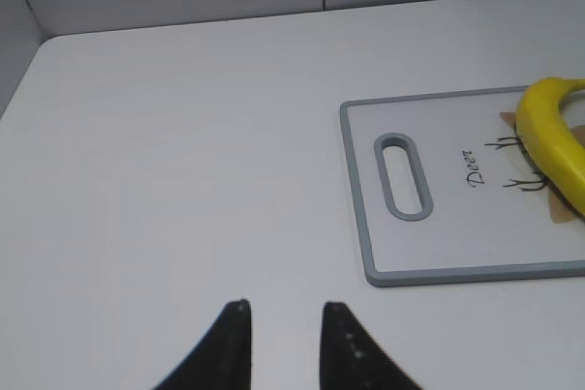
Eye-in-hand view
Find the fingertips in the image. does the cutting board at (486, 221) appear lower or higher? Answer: Higher
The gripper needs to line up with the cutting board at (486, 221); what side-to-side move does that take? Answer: 17.3 centimeters right
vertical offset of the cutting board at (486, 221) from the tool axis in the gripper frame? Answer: 8.0 centimeters down
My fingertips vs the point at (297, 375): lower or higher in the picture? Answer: Higher
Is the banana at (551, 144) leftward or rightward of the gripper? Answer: Right
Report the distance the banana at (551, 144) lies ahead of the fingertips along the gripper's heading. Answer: 29.8 centimeters
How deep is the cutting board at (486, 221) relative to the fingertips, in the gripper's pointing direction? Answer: 27.1 centimeters
